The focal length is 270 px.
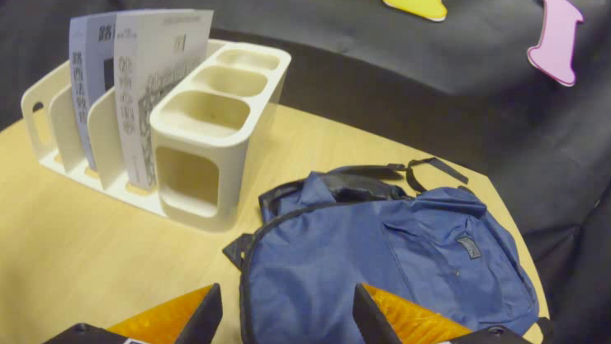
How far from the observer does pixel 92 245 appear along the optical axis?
0.871ft

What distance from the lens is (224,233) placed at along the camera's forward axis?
332 mm

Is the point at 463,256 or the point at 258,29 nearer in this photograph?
the point at 463,256

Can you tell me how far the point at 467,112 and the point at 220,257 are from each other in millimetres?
671

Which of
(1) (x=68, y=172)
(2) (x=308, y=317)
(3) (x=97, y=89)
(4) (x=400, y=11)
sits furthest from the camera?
(4) (x=400, y=11)

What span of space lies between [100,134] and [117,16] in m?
0.18

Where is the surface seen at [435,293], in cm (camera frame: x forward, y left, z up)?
(25.1, -14.9, -14.8)

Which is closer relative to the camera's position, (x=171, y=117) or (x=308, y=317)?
(x=308, y=317)

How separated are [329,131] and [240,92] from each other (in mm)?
323

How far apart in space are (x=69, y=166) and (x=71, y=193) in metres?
0.07

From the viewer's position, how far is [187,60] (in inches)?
14.12

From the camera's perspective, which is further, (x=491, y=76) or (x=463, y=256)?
(x=491, y=76)

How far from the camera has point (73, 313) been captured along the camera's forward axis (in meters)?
0.18

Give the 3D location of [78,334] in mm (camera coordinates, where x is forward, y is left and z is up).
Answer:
(53, 81, -64)

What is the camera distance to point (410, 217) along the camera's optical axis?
35.2cm

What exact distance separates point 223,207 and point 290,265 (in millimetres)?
111

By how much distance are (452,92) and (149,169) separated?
67.5 centimetres

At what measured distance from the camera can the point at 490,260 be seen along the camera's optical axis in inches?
12.11

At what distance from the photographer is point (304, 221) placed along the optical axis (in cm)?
33.3

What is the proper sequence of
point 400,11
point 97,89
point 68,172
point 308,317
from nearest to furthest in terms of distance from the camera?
point 308,317 < point 97,89 < point 68,172 < point 400,11

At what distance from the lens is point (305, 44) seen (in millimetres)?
624

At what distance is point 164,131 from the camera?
0.810 feet

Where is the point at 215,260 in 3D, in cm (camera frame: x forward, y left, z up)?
(29.8, 10.6, -11.8)
